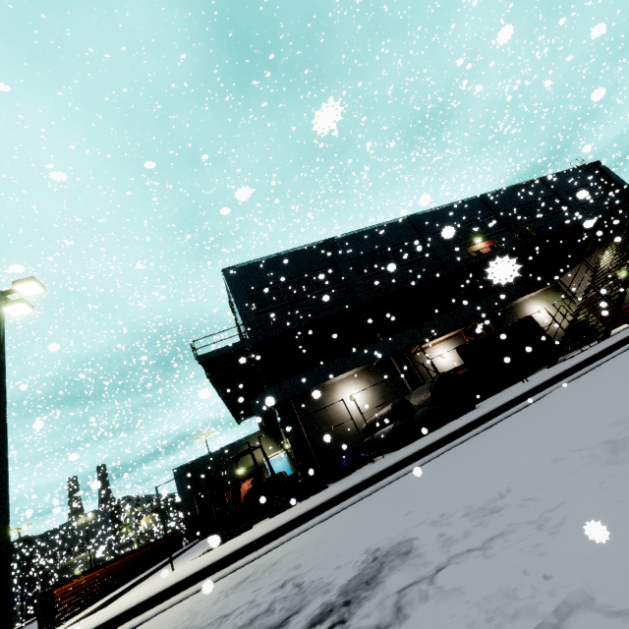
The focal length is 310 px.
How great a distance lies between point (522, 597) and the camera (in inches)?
57.4

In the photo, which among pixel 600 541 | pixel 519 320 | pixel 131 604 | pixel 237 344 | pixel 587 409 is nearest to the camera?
pixel 600 541

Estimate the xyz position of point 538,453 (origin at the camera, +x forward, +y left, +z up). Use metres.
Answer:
(3.42, -2.43, -1.51)

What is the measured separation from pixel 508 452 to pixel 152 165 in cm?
599

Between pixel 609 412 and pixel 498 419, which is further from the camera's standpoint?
pixel 498 419

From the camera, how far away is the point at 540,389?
8.08 meters

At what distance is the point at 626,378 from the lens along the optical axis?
497 cm

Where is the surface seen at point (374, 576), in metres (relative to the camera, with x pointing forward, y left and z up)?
(2.44, -0.47, -2.03)

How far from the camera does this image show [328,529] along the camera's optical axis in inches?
197

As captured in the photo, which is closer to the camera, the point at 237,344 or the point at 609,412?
the point at 609,412

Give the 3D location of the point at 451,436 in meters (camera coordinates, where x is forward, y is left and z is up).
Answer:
(7.30, -3.18, -2.84)

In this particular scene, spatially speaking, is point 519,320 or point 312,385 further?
point 312,385

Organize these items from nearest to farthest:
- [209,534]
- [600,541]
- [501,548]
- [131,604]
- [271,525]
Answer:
[600,541] < [501,548] < [131,604] < [271,525] < [209,534]

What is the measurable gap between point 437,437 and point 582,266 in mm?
24164

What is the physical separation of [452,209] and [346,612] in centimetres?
3073

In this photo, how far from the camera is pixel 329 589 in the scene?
2.63 meters

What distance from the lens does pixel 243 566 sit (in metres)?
5.50

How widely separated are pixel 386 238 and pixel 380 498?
74.8 ft

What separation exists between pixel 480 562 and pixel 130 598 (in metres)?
8.41

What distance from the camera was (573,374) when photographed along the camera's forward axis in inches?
324

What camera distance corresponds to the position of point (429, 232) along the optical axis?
26094 millimetres

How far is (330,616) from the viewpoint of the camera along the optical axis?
2148mm

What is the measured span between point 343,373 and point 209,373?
7830 millimetres
